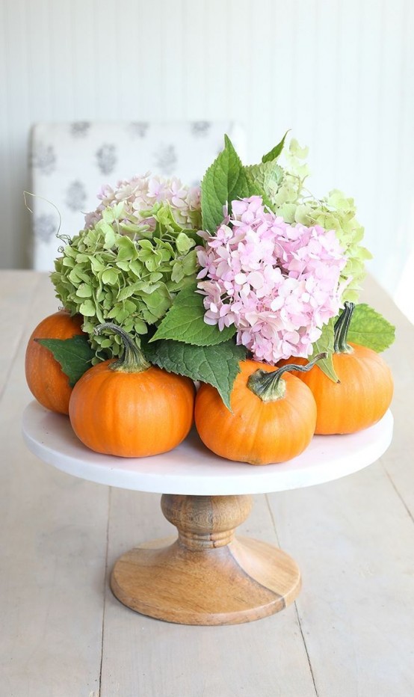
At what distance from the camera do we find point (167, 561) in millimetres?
1105

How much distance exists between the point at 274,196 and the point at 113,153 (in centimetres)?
170

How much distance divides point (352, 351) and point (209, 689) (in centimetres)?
39

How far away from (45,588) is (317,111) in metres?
2.20

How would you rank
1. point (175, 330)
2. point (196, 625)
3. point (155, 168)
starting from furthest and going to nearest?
1. point (155, 168)
2. point (196, 625)
3. point (175, 330)

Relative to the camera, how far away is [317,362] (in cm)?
93

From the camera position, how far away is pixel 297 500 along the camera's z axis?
1393mm

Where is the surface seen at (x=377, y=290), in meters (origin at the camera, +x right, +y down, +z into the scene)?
(0.47, -0.16, 2.35)

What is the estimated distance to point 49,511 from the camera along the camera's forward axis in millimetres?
1348

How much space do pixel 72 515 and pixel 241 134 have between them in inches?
64.3

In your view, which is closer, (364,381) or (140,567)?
(364,381)

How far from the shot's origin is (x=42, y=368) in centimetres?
95

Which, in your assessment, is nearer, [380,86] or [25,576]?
[25,576]

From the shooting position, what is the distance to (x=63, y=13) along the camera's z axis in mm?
2783

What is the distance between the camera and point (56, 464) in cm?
90

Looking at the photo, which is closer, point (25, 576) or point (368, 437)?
point (368, 437)

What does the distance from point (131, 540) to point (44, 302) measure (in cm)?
111

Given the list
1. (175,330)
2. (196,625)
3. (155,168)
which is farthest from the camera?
(155,168)

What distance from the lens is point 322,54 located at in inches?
113

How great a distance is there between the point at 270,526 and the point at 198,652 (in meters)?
0.37

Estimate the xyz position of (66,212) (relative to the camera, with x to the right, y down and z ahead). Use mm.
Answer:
(-417, -406, 2543)

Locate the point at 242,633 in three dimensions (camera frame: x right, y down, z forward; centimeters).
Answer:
(4, 33, 100)

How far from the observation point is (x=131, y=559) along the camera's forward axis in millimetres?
1156
